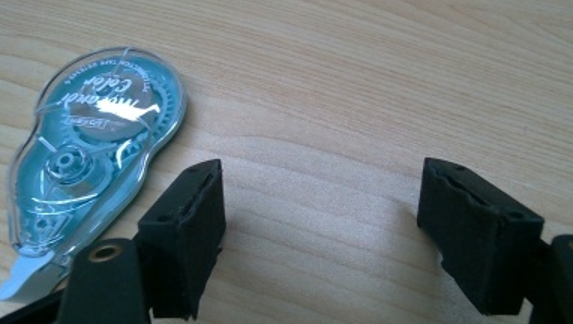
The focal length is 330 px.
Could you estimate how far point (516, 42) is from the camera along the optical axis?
0.493ft

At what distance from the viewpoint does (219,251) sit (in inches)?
4.08

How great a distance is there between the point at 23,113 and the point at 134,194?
6.6 cm

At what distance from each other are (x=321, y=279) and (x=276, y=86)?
0.261ft

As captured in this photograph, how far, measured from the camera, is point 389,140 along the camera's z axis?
0.408 feet

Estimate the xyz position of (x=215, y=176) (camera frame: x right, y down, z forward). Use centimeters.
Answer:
(-1.8, 0.4, 8.5)

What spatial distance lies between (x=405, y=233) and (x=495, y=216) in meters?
0.047

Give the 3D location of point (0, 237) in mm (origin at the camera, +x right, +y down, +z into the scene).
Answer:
(-93, 25, 108)

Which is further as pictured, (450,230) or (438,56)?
(438,56)

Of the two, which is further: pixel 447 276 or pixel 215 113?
pixel 215 113

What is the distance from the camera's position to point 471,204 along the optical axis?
0.225 feet

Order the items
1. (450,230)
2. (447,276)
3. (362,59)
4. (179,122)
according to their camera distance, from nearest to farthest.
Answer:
(450,230) → (447,276) → (179,122) → (362,59)

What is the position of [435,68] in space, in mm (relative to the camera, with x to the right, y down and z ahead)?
(66, -42, 143)

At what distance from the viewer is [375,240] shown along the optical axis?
0.106m

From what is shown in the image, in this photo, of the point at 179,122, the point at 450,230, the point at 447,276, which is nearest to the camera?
the point at 450,230

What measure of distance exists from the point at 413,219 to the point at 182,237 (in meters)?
0.078

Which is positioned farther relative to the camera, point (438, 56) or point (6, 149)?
point (438, 56)

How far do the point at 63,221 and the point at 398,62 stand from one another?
14.1 centimetres

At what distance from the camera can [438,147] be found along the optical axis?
12.3 centimetres

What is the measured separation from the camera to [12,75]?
0.142 m

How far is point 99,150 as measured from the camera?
0.366ft

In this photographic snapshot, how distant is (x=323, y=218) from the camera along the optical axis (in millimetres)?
110

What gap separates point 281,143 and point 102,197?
63mm
